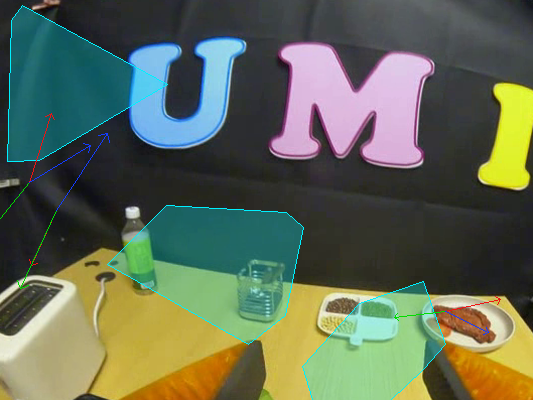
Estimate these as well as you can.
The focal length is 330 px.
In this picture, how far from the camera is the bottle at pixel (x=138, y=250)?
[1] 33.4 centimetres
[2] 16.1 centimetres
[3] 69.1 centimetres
3
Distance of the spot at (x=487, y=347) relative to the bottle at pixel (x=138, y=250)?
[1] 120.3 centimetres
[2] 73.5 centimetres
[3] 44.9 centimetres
2
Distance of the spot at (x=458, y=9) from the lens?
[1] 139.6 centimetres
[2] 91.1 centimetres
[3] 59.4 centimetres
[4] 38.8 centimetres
3
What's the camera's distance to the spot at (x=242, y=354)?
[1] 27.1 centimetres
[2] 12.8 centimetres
2
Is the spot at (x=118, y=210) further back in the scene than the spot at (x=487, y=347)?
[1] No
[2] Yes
2
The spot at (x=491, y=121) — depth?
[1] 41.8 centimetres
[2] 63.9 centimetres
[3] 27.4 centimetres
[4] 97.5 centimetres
2
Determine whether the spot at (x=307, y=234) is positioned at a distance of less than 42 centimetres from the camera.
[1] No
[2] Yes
1
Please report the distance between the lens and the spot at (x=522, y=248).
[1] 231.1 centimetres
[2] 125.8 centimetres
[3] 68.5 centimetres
3
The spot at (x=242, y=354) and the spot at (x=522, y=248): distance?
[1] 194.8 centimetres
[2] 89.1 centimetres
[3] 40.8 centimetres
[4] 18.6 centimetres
2
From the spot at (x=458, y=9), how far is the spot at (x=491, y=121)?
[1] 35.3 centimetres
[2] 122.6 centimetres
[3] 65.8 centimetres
1
